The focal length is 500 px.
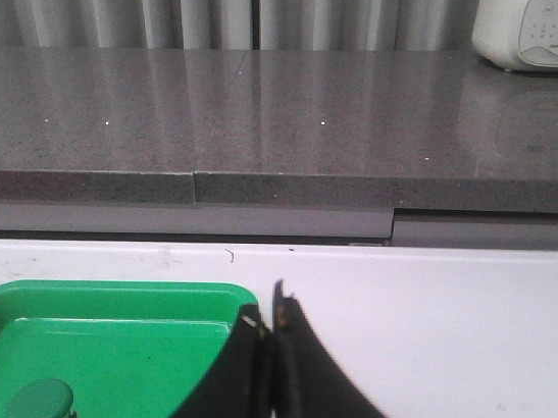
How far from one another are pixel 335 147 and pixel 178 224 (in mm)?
212

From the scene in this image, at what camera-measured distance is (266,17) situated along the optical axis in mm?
1100

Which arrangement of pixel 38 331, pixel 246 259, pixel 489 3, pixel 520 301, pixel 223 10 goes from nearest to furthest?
pixel 38 331, pixel 520 301, pixel 246 259, pixel 489 3, pixel 223 10

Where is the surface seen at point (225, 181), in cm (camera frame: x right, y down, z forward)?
(-5.9, -3.0, 55.1)

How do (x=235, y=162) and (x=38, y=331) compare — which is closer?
(x=38, y=331)

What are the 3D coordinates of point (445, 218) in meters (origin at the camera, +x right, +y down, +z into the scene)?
(0.189, 0.011, 0.583)

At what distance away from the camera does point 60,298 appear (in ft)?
1.543

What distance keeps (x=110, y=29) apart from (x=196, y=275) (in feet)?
2.613

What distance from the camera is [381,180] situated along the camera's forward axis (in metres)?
0.544

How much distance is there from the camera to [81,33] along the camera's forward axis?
1141 millimetres

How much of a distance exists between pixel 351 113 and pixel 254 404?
67.8 centimetres

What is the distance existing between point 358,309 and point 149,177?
263mm

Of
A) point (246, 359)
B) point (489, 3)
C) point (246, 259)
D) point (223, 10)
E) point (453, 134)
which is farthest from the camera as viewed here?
point (223, 10)

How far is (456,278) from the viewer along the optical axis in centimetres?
53.9

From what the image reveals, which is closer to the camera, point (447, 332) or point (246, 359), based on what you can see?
point (246, 359)

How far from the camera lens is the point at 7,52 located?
1.038m

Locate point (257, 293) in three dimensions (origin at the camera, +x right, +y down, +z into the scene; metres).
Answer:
(-0.022, 0.086, 0.515)

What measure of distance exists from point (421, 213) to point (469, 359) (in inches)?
7.38

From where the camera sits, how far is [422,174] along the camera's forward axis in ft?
1.798

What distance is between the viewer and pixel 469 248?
59.8 cm

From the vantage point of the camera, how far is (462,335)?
0.465m

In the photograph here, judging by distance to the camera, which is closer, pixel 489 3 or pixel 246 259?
pixel 246 259

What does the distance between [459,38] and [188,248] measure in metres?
0.853
